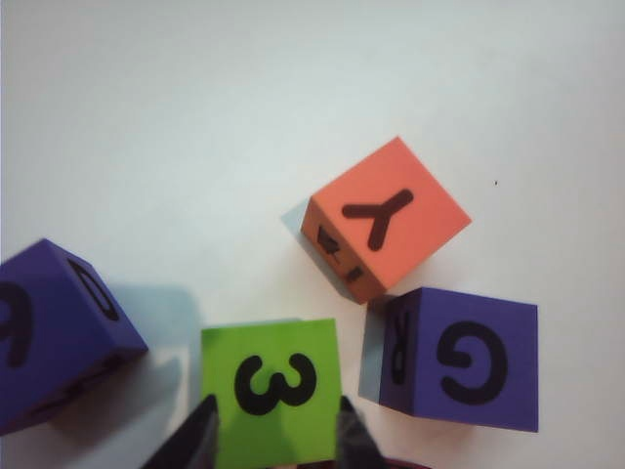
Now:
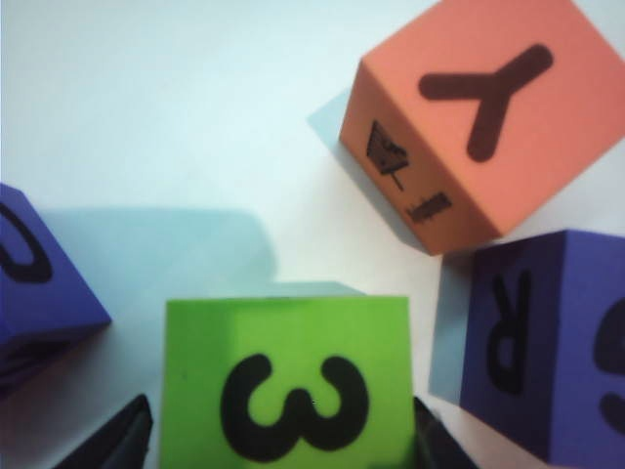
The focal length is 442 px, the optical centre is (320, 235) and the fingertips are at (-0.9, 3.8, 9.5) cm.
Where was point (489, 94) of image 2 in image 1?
[379, 215]
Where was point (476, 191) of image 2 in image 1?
[372, 266]
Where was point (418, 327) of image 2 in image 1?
[352, 350]
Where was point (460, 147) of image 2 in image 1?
[364, 242]
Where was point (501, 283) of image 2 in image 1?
[397, 321]
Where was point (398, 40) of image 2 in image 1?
[331, 187]
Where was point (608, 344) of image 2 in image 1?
[445, 349]
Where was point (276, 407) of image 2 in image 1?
[265, 384]
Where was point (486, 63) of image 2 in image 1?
[378, 198]
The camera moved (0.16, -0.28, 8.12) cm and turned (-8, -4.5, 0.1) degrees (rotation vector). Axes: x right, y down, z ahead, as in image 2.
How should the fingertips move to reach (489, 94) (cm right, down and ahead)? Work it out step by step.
In image 1: (379, 215)
Lens distortion: small
With the camera's turn undone = (379, 215) rotated by (8, 4.5, -0.1) degrees = (416, 151)
Disparity in x = 416 - 489 = -73 px
Pixels from centre = 416 - 320 = 96 px
Depth = (focal length * move right - pixels from centre * move ahead) / disparity = (442 * 0.16 - 96 * 8.12) / (-73) = (70.72 - 779.52) / (-73) = -708.8 / (-73) = 9.7 cm
Right of the camera = (x - centre x) * depth / focal length = (489 - 320) * 9.7 / 442 = 3.7 cm
Down from the camera = (y - centre y) * depth / focal length = (94 - 235) * 9.7 / 442 = -3.1 cm
Offset = (right, down, depth) - fingertips = (3.7, -3.1, 9.7) - (-0.9, 3.8, 9.5) = (4.6, -6.9, 0.2) cm
Would closing now pinch that exact spot? no
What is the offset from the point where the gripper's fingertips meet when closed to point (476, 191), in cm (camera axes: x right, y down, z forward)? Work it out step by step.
In image 1: (372, 266)
Lens distortion: small
With the camera's turn undone = (372, 266) rotated by (8, 4.5, -0.1) degrees = (408, 204)
Disparity in x = 408 - 476 = -68 px
Pixels from centre = 408 - 320 = 88 px
Depth = (focal length * move right - pixels from centre * move ahead) / disparity = (442 * 0.16 - 88 * 8.12) / (-68) = (70.72 - 714.56) / (-68) = -643.84 / (-68) = 9.5 cm
Right of the camera = (x - centre x) * depth / focal length = (476 - 320) * 9.5 / 442 = 3.4 cm
Down from the camera = (y - centre y) * depth / focal length = (191 - 235) * 9.5 / 442 = -0.9 cm
Offset = (right, down, depth) - fingertips = (3.4, -0.9, 9.5) - (-0.9, 3.8, 9.5) = (4.3, -4.7, 0.0) cm
Would closing now pinch that exact spot? no
